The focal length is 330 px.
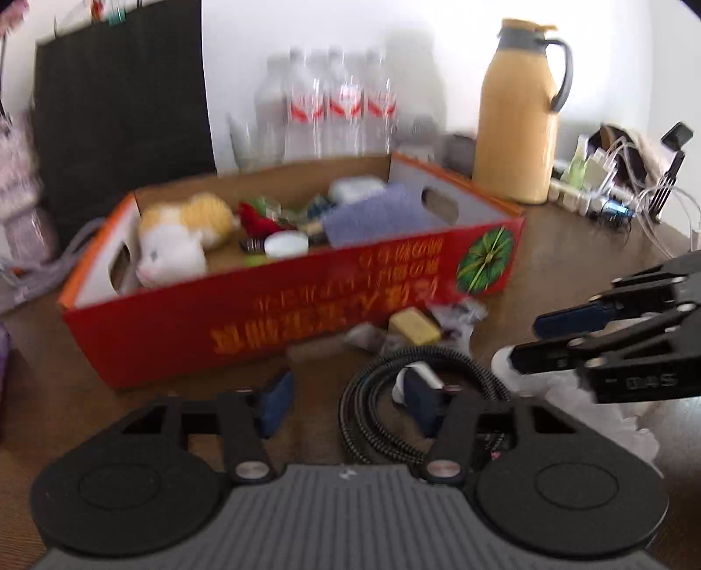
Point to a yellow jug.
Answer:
(517, 114)

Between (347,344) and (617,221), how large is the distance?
21.48 inches

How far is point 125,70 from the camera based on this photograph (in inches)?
10.23

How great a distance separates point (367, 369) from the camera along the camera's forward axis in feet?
0.597

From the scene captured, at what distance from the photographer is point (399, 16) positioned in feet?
1.399

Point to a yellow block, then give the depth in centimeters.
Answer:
[414,327], 21.3 centimeters

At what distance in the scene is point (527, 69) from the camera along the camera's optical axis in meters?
0.351

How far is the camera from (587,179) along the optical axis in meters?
0.496

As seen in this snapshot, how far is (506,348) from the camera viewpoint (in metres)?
0.207

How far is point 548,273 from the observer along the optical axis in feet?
0.951

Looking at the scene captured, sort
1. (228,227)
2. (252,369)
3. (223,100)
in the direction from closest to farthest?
(252,369) < (228,227) < (223,100)

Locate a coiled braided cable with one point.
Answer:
(373, 417)

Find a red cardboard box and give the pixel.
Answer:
(307, 307)

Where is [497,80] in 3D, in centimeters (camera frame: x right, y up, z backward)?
(23.2, 33.0, -39.2)

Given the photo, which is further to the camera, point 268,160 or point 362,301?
point 268,160

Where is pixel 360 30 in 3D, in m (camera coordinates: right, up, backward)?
(0.020, 0.444, -0.425)

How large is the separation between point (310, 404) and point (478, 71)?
2.311 ft

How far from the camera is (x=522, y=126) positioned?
401mm

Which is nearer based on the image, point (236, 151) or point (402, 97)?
point (236, 151)

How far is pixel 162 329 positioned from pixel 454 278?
0.194 meters

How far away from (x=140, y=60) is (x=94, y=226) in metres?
0.216

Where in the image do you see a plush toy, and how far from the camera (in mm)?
[180, 237], 260 mm
